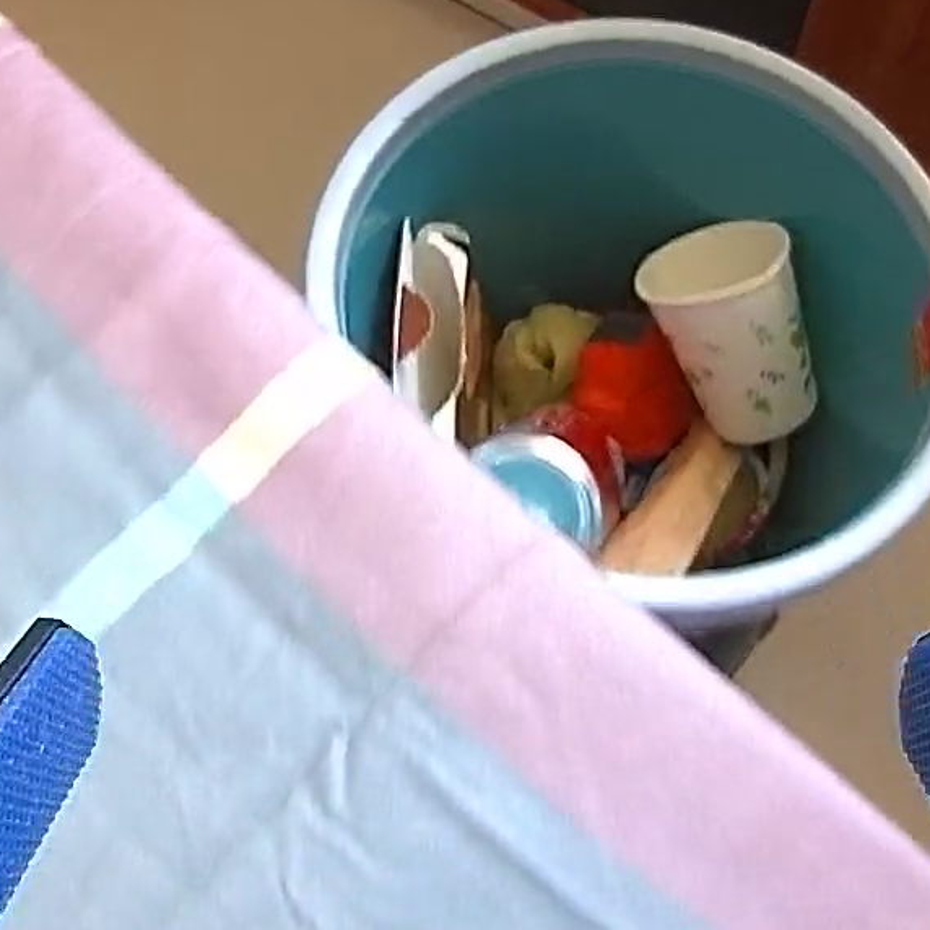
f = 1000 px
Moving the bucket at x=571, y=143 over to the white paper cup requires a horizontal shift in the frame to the right.
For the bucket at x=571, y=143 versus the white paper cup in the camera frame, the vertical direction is up.
